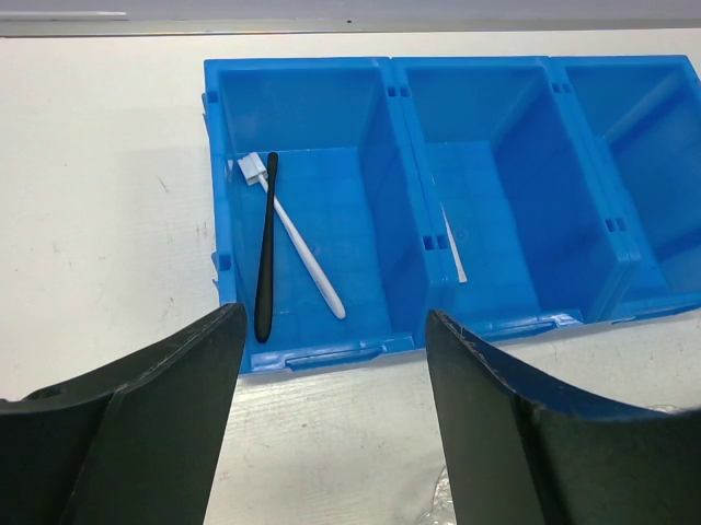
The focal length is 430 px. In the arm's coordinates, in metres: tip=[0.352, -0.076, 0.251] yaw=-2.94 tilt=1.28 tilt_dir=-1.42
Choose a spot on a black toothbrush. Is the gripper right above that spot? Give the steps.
Black toothbrush: pixel (264, 290)
Going straight down, the gripper lands at: (303, 392)
Error right in the image: about -0.038 m
Error up in the image: about 0.082 m
Image right, in the arm's axes = (cos(yaw), sin(yaw)) = (cos(-2.94), sin(-2.94)) = (-0.980, -0.200)
Image up, in the arm's axes = (-sin(yaw), cos(yaw)) = (0.200, -0.980)
Move = error right * image right + error up * image up = -0.038 * (-0.980, -0.200) + 0.082 * (0.200, -0.980) = (0.054, -0.073) m
Target = tip + move = (0.352, -0.076) + (0.054, -0.073) = (0.406, -0.149) m
Distance to move = sqrt(0.054^2 + (-0.073)^2) = 0.091 m
Lined up (within 0.02 m)? 0.091 >= 0.02, so no
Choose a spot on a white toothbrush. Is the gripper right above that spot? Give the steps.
White toothbrush: pixel (252, 164)
Going straight down, the gripper lands at: (303, 392)
Error right in the image: about -0.059 m
Error up in the image: about 0.206 m
Image right, in the arm's axes = (cos(yaw), sin(yaw)) = (cos(-2.94), sin(-2.94)) = (-0.980, -0.200)
Image up, in the arm's axes = (-sin(yaw), cos(yaw)) = (0.200, -0.980)
Move = error right * image right + error up * image up = -0.059 * (-0.980, -0.200) + 0.206 * (0.200, -0.980) = (0.099, -0.190) m
Target = tip + move = (0.352, -0.076) + (0.099, -0.190) = (0.451, -0.266) m
Distance to move = sqrt(0.099^2 + (-0.190)^2) = 0.214 m
Lined up (within 0.02 m)? 0.214 >= 0.02, so no
